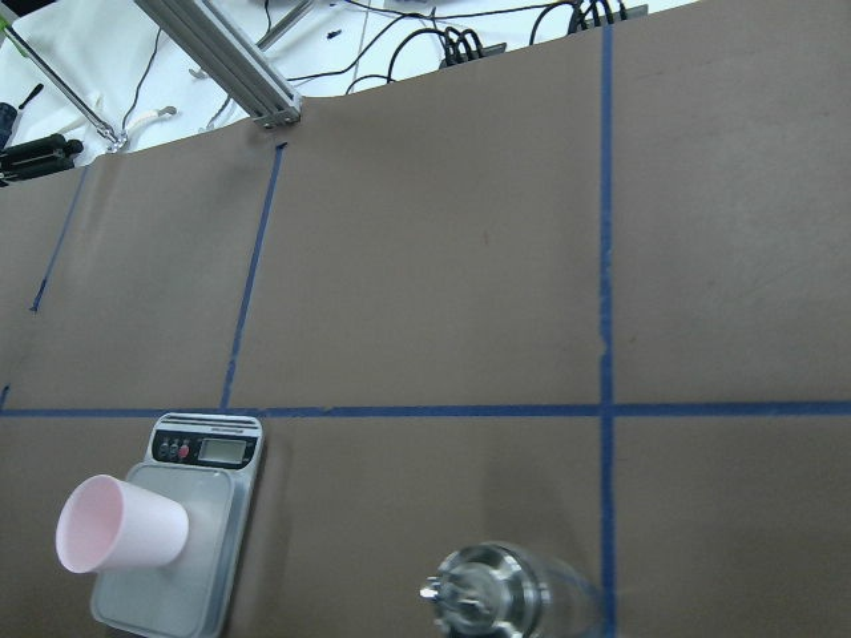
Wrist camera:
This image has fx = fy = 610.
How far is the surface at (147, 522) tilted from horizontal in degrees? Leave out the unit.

83

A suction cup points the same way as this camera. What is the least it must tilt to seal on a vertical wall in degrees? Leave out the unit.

55

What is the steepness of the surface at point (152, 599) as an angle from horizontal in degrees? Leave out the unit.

3

